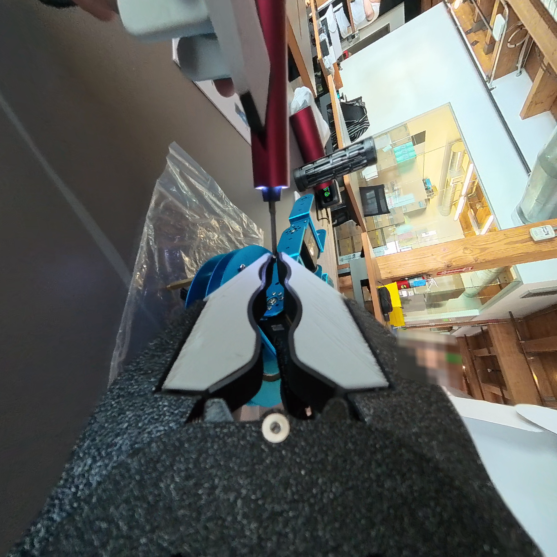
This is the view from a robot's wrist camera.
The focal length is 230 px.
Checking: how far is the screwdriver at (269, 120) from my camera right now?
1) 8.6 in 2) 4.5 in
2
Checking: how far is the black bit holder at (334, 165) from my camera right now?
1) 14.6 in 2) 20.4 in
2
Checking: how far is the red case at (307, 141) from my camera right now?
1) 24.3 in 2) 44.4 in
1
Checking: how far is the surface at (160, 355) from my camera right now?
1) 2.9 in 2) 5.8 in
1
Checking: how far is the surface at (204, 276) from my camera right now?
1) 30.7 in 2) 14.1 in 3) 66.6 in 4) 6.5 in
4
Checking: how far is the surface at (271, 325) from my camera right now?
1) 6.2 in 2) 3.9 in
1
